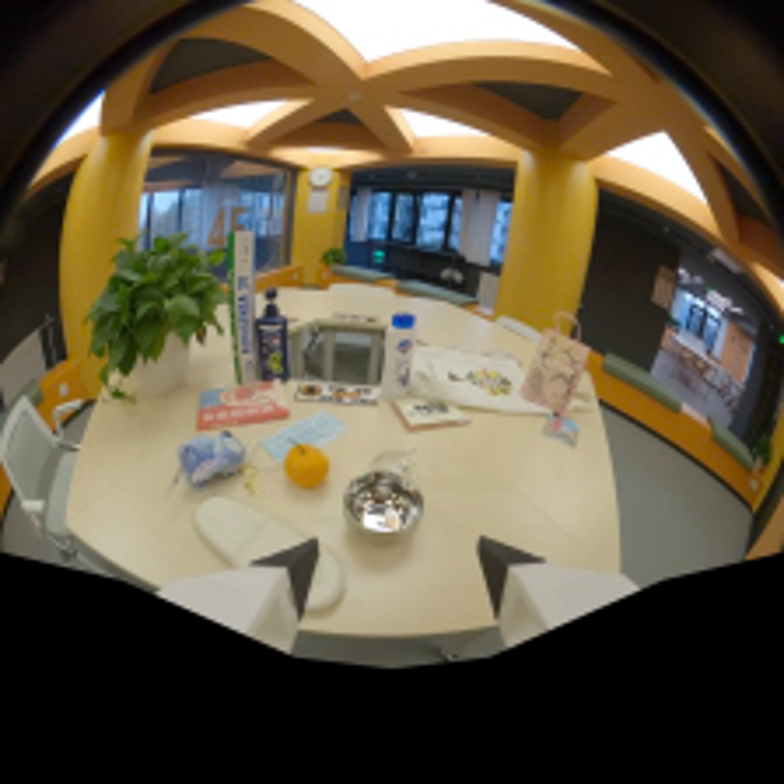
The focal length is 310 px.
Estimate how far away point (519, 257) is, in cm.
258.0
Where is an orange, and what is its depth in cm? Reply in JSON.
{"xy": [306, 467], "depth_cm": 45.0}
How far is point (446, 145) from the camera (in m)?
2.568
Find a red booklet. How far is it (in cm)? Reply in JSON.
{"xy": [239, 407], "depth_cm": 61.9}
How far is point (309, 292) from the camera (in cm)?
163.2
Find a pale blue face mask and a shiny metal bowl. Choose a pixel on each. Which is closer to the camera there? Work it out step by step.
Pale blue face mask: pixel (302, 432), depth ≈ 59.8 cm
Shiny metal bowl: pixel (383, 502), depth ≈ 41.4 cm
Depths: 41.4 < 59.8
Closer: shiny metal bowl
